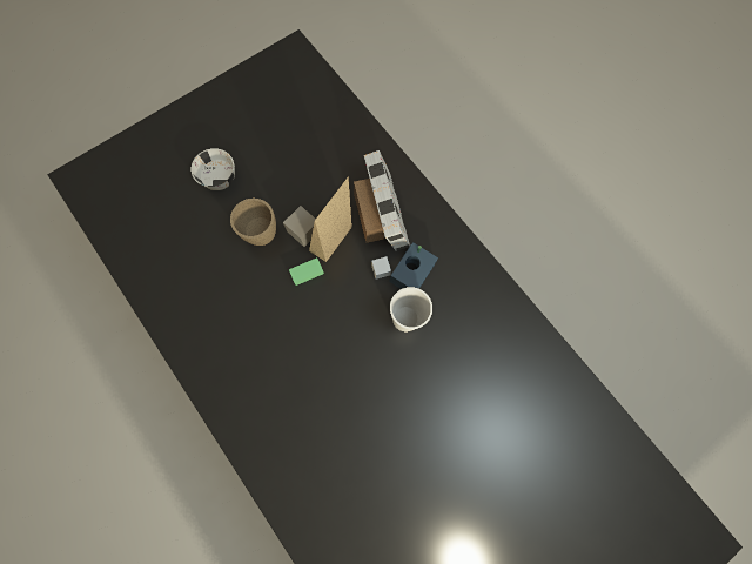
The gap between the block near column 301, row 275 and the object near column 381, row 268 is 95 millimeters.
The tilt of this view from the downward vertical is 15°.
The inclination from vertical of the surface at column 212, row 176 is 90°.
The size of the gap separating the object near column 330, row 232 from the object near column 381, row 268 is 78 millimeters.
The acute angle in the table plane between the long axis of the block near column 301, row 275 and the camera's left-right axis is 24°.
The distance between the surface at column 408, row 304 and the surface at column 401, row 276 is 57 millimeters.
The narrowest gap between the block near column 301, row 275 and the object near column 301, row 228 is 38 millimeters.
